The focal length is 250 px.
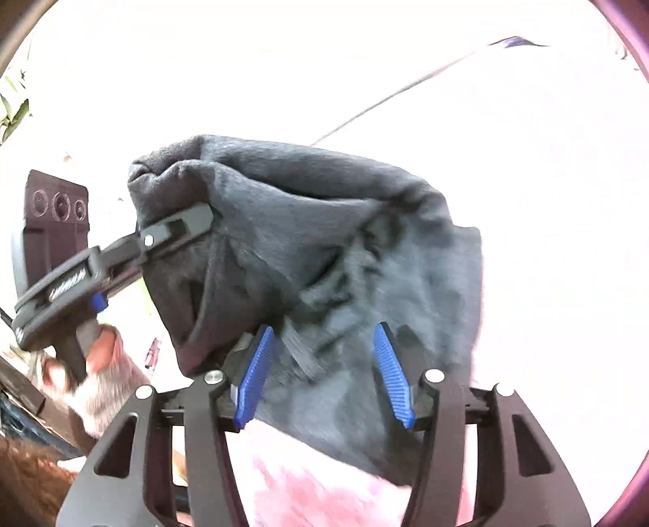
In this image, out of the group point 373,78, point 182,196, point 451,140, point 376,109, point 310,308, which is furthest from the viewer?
point 376,109

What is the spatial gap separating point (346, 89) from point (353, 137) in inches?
4.09

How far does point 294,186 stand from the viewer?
133 mm

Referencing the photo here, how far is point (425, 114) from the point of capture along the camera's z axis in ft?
1.002

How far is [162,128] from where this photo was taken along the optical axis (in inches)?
18.73

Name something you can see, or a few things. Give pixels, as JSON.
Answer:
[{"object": "pants", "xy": [325, 251]}]

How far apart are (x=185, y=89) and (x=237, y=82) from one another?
12.9 cm

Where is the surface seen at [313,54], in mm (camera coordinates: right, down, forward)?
(-19, -360, 316)

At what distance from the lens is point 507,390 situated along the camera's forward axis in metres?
0.061

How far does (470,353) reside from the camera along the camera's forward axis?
11.5 cm

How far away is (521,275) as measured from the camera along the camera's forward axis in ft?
0.404

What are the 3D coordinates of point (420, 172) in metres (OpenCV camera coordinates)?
(0.106, -0.101, 0.248)

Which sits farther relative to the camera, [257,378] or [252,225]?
[252,225]

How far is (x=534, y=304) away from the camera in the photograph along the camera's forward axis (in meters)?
0.108

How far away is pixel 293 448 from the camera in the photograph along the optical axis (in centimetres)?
15.3

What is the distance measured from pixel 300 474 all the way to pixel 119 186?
3.455 ft

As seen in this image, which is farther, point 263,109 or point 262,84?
point 263,109

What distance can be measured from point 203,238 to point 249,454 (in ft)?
0.641
